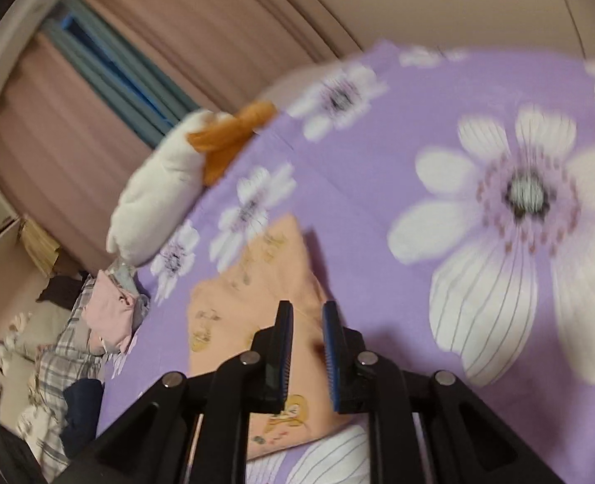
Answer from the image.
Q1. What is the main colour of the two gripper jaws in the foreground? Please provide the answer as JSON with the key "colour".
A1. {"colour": "black"}

Q2. the depth at the garment at (x=240, y=305)? (Unit: millimeters) Leave out the unit.
A2. 256

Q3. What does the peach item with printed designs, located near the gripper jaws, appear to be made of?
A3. Soft fabric

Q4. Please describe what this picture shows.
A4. A two-jawed gripper is positioned before a folded, peach-coloured item on a purple surface with large white flowers, with a white and orange plush-like object, curtains and a pile of assorted belongings in the background.

